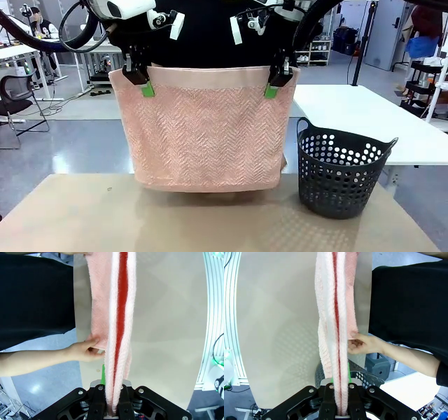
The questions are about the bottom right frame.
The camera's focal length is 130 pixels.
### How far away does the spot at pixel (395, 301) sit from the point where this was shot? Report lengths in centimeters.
It's 43.8 cm away.

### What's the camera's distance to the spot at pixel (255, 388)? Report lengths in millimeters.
Looks like 506 mm.

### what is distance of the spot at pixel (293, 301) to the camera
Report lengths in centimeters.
It's about 47.1 cm away.

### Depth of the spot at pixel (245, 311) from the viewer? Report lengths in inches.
About 16.5 in from the camera.

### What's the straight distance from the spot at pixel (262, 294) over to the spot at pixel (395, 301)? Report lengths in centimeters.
It comes to 52.5 cm.

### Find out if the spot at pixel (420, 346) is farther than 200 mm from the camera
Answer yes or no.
Yes

